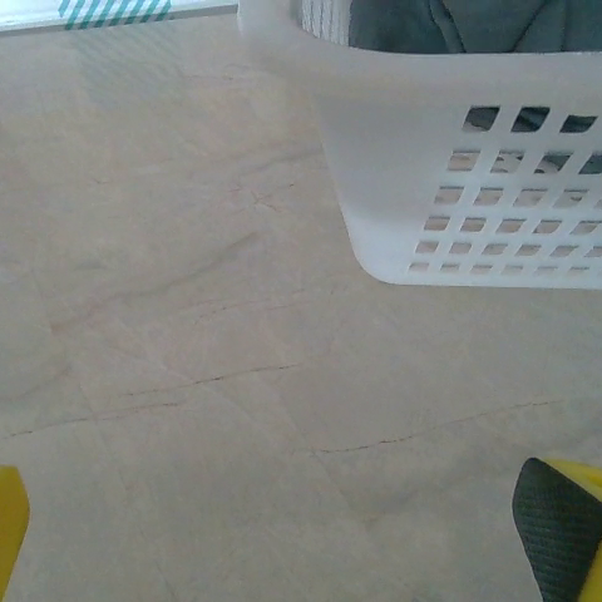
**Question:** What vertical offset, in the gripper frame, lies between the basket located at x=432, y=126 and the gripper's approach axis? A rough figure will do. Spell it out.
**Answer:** Two inches up.

